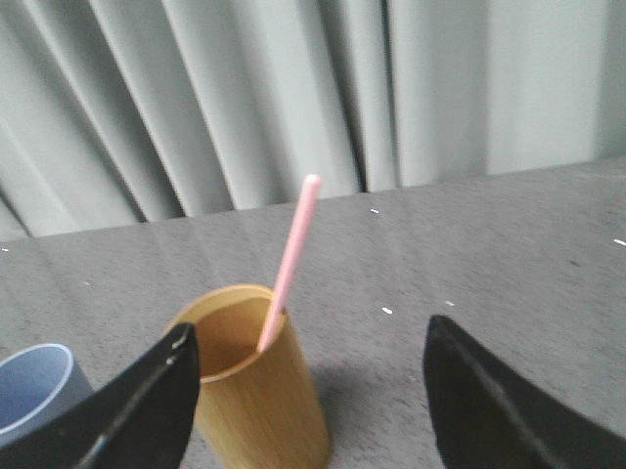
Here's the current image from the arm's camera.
Input: For the point at (99, 196) and the point at (207, 360), how much farther from the camera is the first in centimetres? Answer in JSON.
Output: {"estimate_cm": 39.2}
Input: So how far away from us is the point at (349, 166) in this picture in centimetres? Answer in JSON.
Output: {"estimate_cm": 65.2}
Input: In terms of distance to the camera, which is greater: the point at (107, 46) or the point at (77, 372)? Answer in JSON.
Output: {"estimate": "point at (107, 46)"}
Input: i need the depth for the point at (381, 319)
Use centimetres. Answer in JSON.
Output: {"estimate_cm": 45.3}
Input: What's the depth of the point at (582, 42) in this frame in centimetres? Answer in JSON.
Output: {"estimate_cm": 52.8}
Input: What's the spatial distance between the point at (582, 42) and the point at (99, 196) in centimetres? Answer in JSON.
Output: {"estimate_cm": 66.2}
Input: What's the spatial distance between the point at (349, 166) and the point at (77, 372) in centimetres? Answer in JSON.
Output: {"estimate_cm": 42.0}
